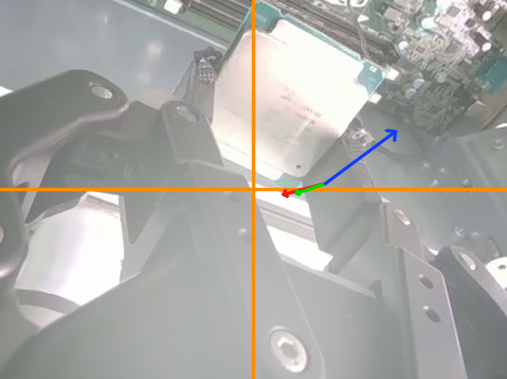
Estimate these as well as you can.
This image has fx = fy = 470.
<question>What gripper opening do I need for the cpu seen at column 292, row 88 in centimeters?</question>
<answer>Around 4.4 cm across.</answer>
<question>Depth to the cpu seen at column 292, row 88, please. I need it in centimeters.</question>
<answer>Maybe 14.5 cm.</answer>
